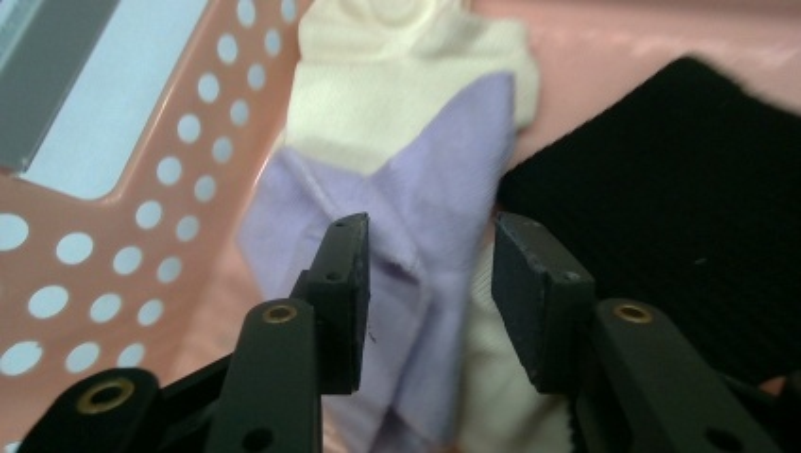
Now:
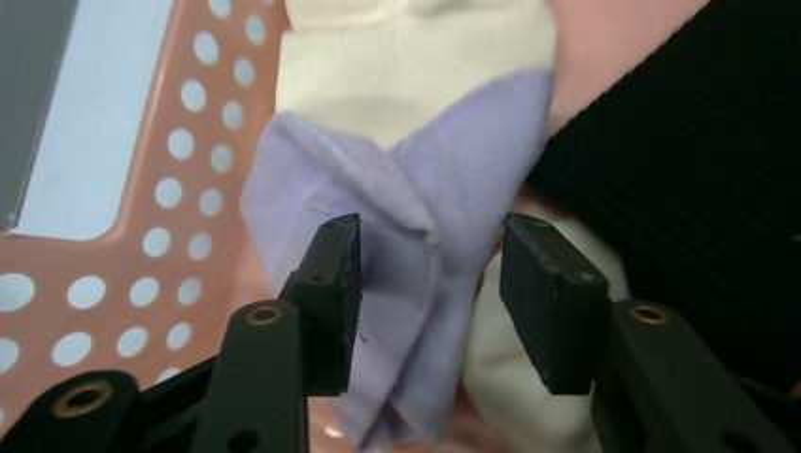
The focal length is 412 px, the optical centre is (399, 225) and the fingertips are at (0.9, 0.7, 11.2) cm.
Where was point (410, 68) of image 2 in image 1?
[411, 101]
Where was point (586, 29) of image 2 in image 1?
[561, 83]
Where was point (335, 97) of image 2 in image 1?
[342, 120]
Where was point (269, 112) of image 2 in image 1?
[276, 123]
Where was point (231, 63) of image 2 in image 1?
[246, 67]
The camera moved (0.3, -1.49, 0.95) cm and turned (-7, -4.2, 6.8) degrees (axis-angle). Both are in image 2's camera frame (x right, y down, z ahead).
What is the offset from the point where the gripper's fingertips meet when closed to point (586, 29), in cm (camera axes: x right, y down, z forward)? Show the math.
In image 1: (561, 83)
Lens distortion: small
Corrected for the turn = (561, 83) rotated by (7, 4.2, -6.8) degrees = (584, -4)
Disparity in y = -4 - 29 = -33 px
Pixels from centre = -4 - 225 = -229 px
Depth = (focal length * move down - pixels from centre * move ahead) / disparity = (412 * (-1.49) - (-229) * 0.95) / (-33) = (-613.88 - (-217.55)) / (-33) = -396.33 / (-33) = 12.0 cm
Right of the camera = (x - centre x) * depth / focal length = (586 - 399) * 12.0 / 412 = 5.4 cm
Down from the camera = (y - centre y) * depth / focal length = (29 - 225) * 12.0 / 412 = -5.7 cm
Offset = (right, down, depth) - fingertips = (5.4, -5.7, 12.0) - (0.9, 0.7, 11.2) = (4.5, -6.4, 0.8) cm
Between the fingers? no
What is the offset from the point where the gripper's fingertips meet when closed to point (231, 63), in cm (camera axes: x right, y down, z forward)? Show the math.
In image 1: (246, 67)
Lens distortion: small
Corrected for the turn = (246, 67) rotated by (7, 4.2, -6.8) degrees = (251, 30)
Disparity in y = 30 - 63 = -33 px
Pixels from centre = 30 - 225 = -195 px
Depth = (focal length * move down - pixels from centre * move ahead) / disparity = (412 * (-1.49) - (-195) * 0.95) / (-33) = (-613.88 - (-185.25)) / (-33) = -428.63 / (-33) = 13.0 cm
Right of the camera = (x - centre x) * depth / focal length = (231 - 399) * 13.0 / 412 = -5.3 cm
Down from the camera = (y - centre y) * depth / focal length = (63 - 225) * 13.0 / 412 = -5.1 cm
Offset = (right, down, depth) - fingertips = (-5.3, -5.1, 13.0) - (0.9, 0.7, 11.2) = (-6.2, -5.8, 1.8) cm
Between the fingers? no
